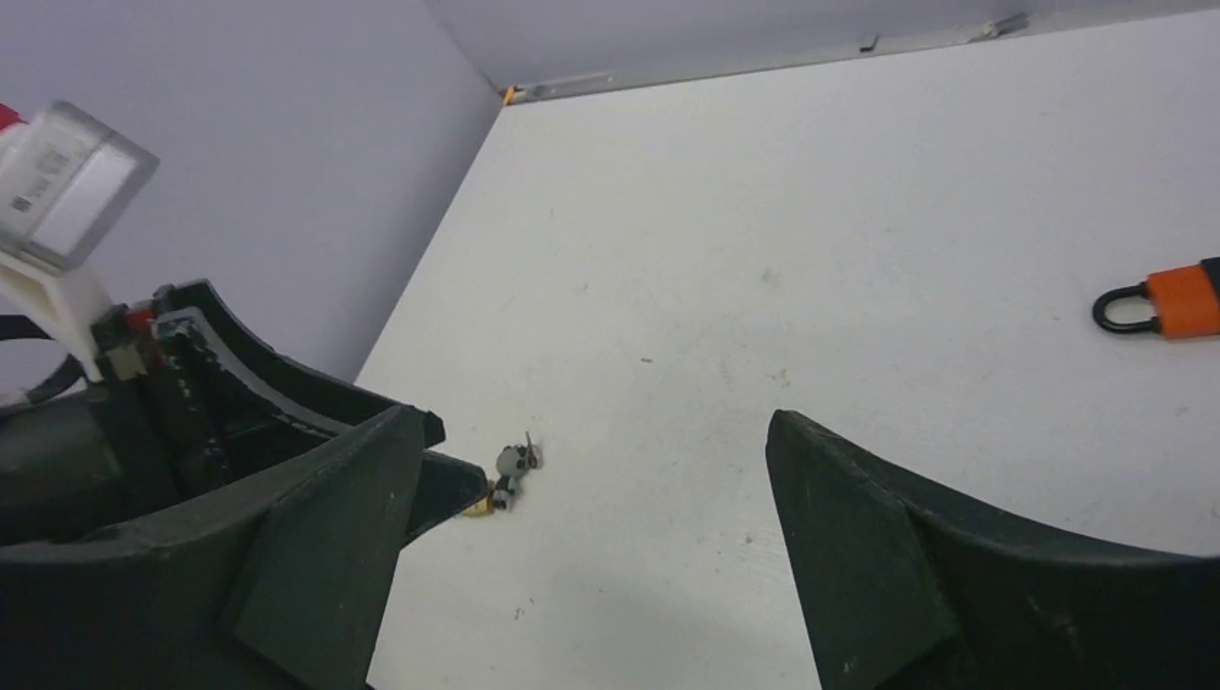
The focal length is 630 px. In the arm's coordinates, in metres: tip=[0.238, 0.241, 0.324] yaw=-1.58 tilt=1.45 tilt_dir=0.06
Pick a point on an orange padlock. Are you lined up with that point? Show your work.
Orange padlock: pixel (1176, 302)
Where the gripper would land, going straight down: (850, 611)
Offset right in the image ≈ 0.222 m
Offset up in the image ≈ 0.151 m
Image right, in the arm's axes = (cos(yaw), sin(yaw)) = (cos(-1.58), sin(-1.58)) = (-0.009, -1.000)
Image up, in the arm's axes = (-sin(yaw), cos(yaw)) = (1.000, -0.009)
Move = offset right * image right + offset up * image up = 0.222 * (-0.009, -1.000) + 0.151 * (1.000, -0.009) = (0.149, -0.223) m
New position = tip + move = (0.238, 0.241) + (0.149, -0.223) = (0.387, 0.018) m
Length of the move = sqrt(0.149^2 + (-0.223)^2) = 0.268 m
Lined up (within 0.02 m)? 0.268 >= 0.02, so no
